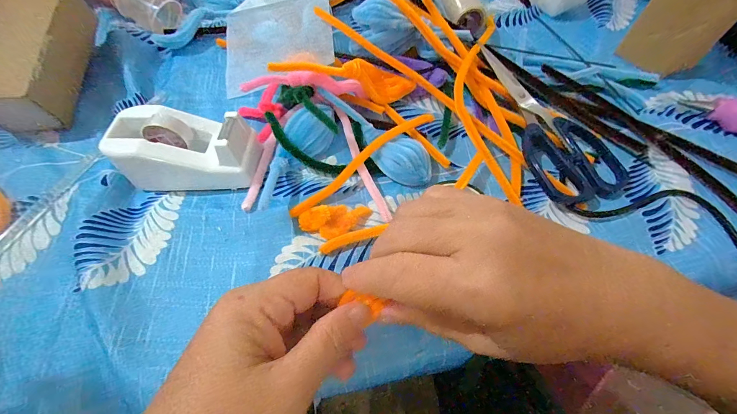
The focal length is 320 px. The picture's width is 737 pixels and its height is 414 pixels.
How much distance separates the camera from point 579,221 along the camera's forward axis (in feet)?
0.789

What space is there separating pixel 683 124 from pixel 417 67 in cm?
24.4

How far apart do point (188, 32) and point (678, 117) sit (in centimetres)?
49.6

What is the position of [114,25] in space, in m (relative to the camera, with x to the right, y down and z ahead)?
(-0.282, -0.202, 0.360)

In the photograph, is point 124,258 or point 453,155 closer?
point 124,258

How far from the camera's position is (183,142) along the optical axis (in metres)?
0.241

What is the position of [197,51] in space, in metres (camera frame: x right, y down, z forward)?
(-0.188, -0.172, 0.356)

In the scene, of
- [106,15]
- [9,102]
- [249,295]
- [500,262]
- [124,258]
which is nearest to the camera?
[500,262]

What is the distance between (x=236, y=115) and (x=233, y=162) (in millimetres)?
37

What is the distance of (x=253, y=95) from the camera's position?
0.319m

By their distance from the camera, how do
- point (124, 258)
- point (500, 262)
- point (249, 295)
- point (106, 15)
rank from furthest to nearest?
point (106, 15) → point (124, 258) → point (249, 295) → point (500, 262)

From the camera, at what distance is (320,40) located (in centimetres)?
31.5

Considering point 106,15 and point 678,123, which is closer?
point 678,123

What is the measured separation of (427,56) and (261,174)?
202 millimetres

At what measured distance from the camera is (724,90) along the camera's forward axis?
1.017 ft

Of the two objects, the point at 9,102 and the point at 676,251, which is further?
the point at 9,102

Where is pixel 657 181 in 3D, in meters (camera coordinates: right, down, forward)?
(0.229, -0.020, 0.257)

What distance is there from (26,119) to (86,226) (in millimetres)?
142

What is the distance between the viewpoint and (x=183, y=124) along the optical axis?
24.3cm

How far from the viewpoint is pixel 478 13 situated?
0.345m

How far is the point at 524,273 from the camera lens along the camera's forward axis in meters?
0.118

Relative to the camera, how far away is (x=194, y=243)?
0.235 m

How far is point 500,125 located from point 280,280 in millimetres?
230
